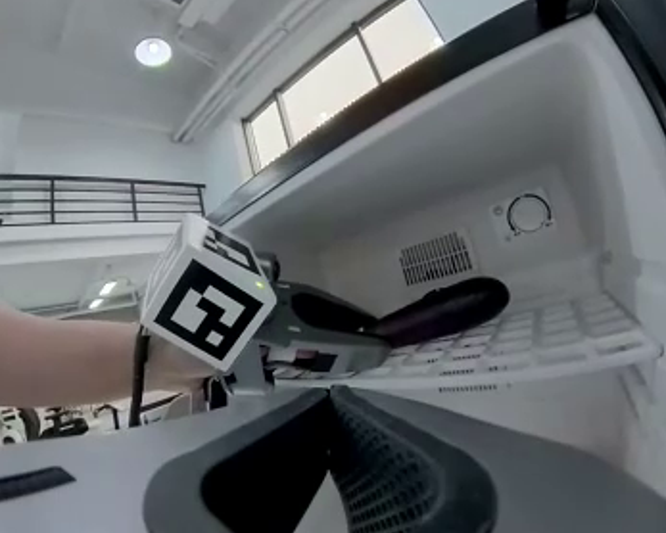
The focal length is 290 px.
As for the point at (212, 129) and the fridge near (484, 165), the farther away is the point at (212, 129).
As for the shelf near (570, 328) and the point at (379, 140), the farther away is the shelf near (570, 328).
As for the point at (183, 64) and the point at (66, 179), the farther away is the point at (183, 64).
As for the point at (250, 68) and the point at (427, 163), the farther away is the point at (250, 68).
